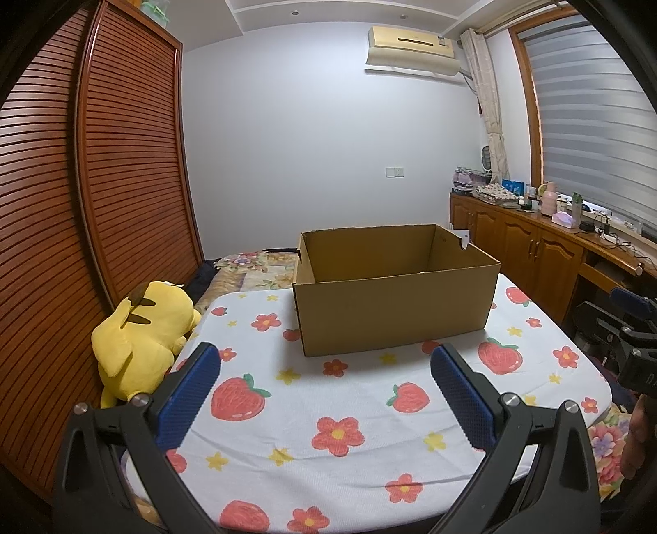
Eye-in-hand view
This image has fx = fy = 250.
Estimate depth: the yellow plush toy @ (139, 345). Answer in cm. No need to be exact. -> ~51 centimeters.
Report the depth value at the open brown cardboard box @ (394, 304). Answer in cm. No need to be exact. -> ~32 centimeters.
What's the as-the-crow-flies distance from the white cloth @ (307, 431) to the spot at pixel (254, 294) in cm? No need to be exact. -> ~36 centimeters.
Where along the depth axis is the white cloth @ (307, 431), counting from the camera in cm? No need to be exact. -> ~24 centimeters.
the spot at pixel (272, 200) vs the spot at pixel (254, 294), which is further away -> The spot at pixel (272, 200).
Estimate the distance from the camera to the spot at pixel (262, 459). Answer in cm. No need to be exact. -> ~20 centimeters.
